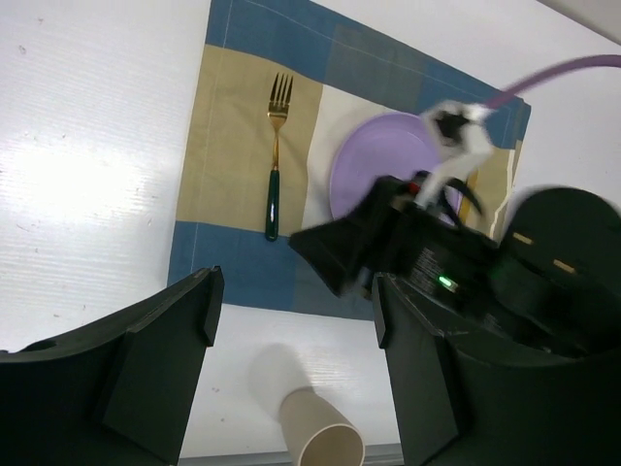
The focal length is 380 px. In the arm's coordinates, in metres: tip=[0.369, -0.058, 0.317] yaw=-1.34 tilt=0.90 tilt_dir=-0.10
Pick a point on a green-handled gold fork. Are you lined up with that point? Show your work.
Green-handled gold fork: pixel (277, 160)
Going straight down, the gripper lands at: (204, 238)
Error right in the image ~ 0.082 m
Error up in the image ~ 0.091 m
Image right, in the arm's axes = (cos(yaw), sin(yaw)) = (cos(-1.34), sin(-1.34)) = (0.229, -0.973)
Image up, in the arm's axes = (-sin(yaw), cos(yaw)) = (0.973, 0.229)
Move = error right * image right + error up * image up = 0.082 * (0.229, -0.973) + 0.091 * (0.973, 0.229) = (0.107, -0.059) m
Goal = tip + move = (0.369, -0.058) + (0.107, -0.059) = (0.476, -0.117) m
Distance to move = sqrt(0.107**2 + (-0.059)**2) = 0.122 m
Lined up (within 0.02 m)? 0.122 >= 0.02, so no
